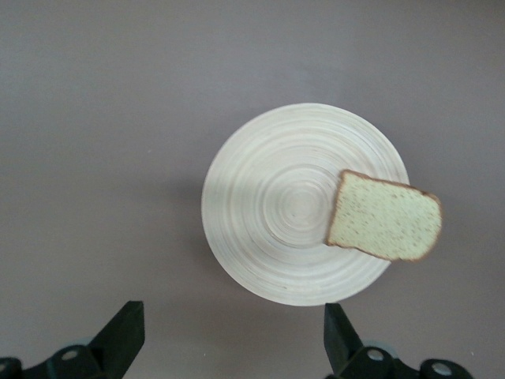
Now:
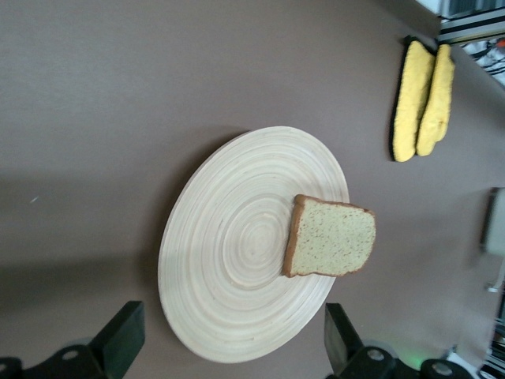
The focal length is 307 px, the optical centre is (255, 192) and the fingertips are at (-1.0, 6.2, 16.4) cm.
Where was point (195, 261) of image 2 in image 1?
[236, 207]
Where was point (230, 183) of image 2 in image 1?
[266, 150]
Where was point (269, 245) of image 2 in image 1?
[312, 212]
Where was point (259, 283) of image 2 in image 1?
[299, 244]
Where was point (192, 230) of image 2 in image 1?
[232, 182]
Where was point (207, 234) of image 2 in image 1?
[246, 188]
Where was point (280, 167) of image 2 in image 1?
[320, 141]
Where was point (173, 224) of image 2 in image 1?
[211, 173]
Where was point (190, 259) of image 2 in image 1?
[230, 204]
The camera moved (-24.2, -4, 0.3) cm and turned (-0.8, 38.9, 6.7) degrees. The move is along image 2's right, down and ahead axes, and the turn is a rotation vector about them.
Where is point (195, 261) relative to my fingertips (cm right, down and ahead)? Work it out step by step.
In image 1: (236, 207)
Lens distortion: small
Without the rotation = (236, 207) rotated by (0.8, -38.9, -6.7) degrees = (-22, 225)
Disparity in x = -22 - 195 = -217 px
Pixels from centre = -22 - 255 = -277 px
Depth = (focal length * move right - pixels from centre * move ahead) / disparity = (307 * (-24.2) - (-277) * 0.3) / (-217) = (-7429.4 - (-83.1)) / (-217) = -7346.3 / (-217) = 33.9 cm
Right of the camera = (x - centre x) * depth / focal length = (195 - 255) * 33.9 / 307 = -6.6 cm
Down from the camera = (y - centre y) * depth / focal length = (261 - 192) * 33.9 / 307 = 7.6 cm
Offset = (right, down, depth) - fingertips = (-6.6, 7.6, 33.9) - (-1.0, 6.2, 16.4) = (-5.6, 1.4, 17.5) cm
Between the fingers? no
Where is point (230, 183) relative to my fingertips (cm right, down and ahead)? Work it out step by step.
In image 1: (266, 150)
Lens distortion: small
Without the rotation = (266, 150) rotated by (0.8, -38.9, -6.7) degrees = (18, 148)
Disparity in x = 18 - 230 = -212 px
Pixels from centre = 18 - 255 = -237 px
Depth = (focal length * move right - pixels from centre * move ahead) / disparity = (307 * (-24.2) - (-237) * 0.3) / (-212) = (-7429.4 - (-71.1)) / (-212) = -7358.3 / (-212) = 34.7 cm
Right of the camera ~ -2.7 cm
Down from the camera ~ -1.1 cm
Offset = (right, down, depth) - fingertips = (-2.7, -1.1, 34.7) - (-1.0, 6.2, 16.4) = (-1.7, -7.3, 18.3) cm
Between the fingers? no
